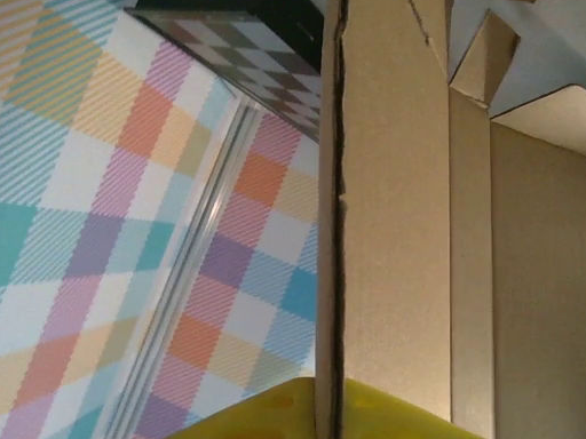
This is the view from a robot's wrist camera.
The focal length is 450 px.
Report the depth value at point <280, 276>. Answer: 88.1 cm
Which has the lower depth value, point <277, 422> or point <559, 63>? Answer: point <277, 422>
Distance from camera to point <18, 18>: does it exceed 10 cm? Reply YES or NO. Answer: YES
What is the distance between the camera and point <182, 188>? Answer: 78.4 cm
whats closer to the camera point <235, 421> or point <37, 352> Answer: point <235, 421>
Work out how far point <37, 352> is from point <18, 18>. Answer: 39.4 cm
